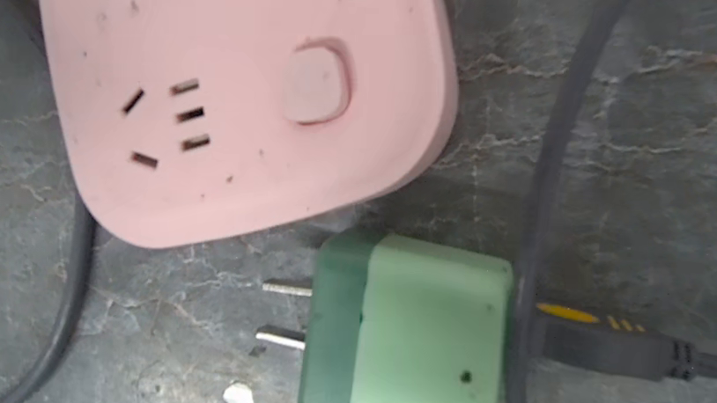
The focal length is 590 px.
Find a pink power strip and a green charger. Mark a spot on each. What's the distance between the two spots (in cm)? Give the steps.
Pink power strip: pixel (244, 4), depth ≈ 13.5 cm
Green charger: pixel (403, 356), depth ≈ 12.9 cm
Offset in the image plane ≈ 8.1 cm
Depth offset = 13.5 − 12.9 = 0.6 cm
Total distance = √(offset in the image plane² + depth offset²) = √(8.1² + 0.6²) = 8.1 cm
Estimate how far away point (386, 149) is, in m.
0.129
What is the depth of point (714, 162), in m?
0.140
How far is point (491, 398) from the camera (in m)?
0.126
